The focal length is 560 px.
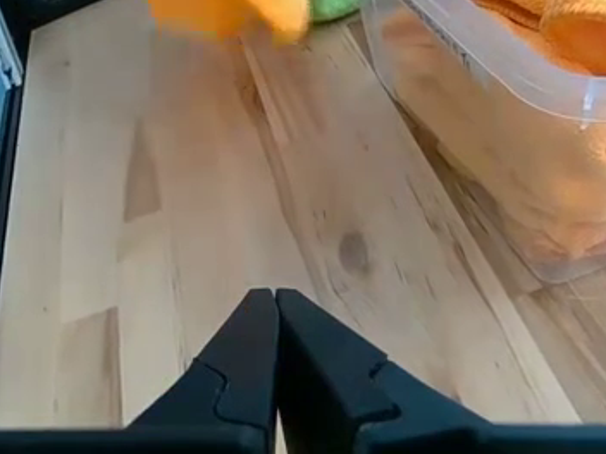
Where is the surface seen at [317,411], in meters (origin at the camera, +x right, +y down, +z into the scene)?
(0.002, 0.024, 0.074)

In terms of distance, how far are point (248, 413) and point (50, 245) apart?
0.39 metres

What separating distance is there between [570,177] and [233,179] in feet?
0.75

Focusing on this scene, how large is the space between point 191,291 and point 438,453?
1.049ft

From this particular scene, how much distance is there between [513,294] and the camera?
309mm

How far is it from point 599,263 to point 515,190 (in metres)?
0.06

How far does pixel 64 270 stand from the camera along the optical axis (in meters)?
0.39

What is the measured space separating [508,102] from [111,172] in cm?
31.0

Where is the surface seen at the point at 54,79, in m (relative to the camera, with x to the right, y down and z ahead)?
(-0.255, -0.151, 0.542)

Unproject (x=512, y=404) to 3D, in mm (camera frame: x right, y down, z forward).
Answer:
(96, 83, 277)

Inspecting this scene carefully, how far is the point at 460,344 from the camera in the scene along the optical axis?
0.980ft

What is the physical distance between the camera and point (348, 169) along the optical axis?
0.39 meters

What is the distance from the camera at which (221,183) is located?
1.324 ft

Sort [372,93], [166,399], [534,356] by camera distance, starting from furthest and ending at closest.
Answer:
[372,93] → [534,356] → [166,399]

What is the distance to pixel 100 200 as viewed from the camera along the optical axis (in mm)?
420

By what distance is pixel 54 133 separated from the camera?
19.16 inches

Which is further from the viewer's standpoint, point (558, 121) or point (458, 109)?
point (458, 109)

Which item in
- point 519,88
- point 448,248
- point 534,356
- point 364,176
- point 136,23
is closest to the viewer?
point 519,88

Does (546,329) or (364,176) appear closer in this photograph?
(546,329)

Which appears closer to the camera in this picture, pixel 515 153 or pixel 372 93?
pixel 515 153

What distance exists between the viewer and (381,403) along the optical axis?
65 millimetres

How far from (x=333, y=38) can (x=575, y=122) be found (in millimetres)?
314

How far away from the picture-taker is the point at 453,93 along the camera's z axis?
30.3cm
